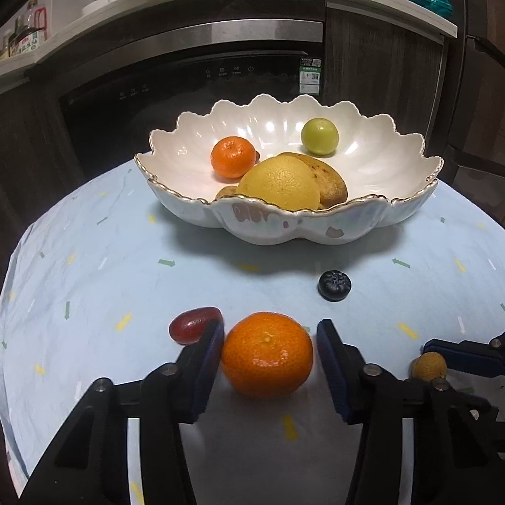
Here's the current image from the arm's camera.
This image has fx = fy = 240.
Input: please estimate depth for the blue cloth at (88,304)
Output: Somewhere near 5.7 in.
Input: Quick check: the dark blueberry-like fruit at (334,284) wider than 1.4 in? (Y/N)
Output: N
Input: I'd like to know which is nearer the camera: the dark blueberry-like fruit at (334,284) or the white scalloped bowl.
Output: The dark blueberry-like fruit is in front.
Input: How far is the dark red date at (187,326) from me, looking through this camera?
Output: Roughly 5.0 in from the viewpoint.
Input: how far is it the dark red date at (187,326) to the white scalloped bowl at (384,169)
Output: My estimate is 9.8 in.
